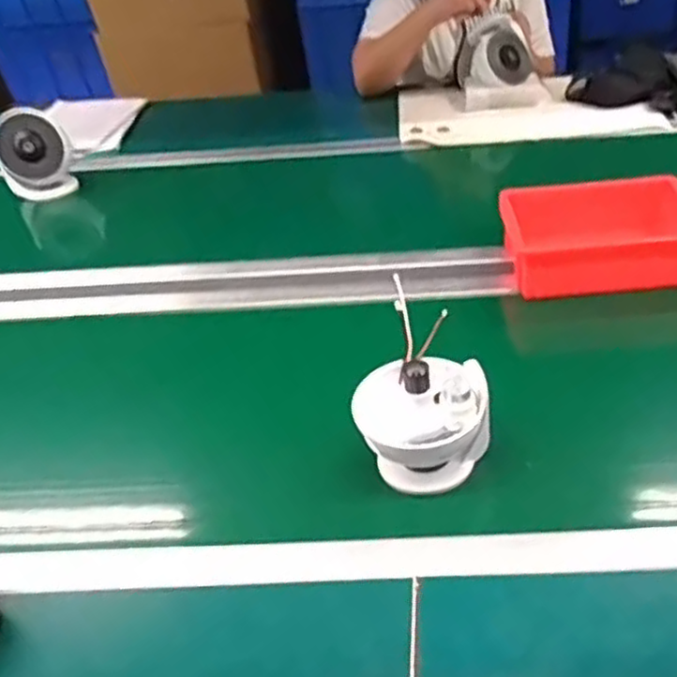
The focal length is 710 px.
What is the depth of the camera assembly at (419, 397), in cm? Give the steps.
Edge pixels: (397, 274), (397, 491)
Actual size ≈ 20.0 cm
Size in the image = 491 - 274 = 217 px
Distance = focal length × actual size / size in the image = 710 × 20.0 / 217 = 65.4 cm
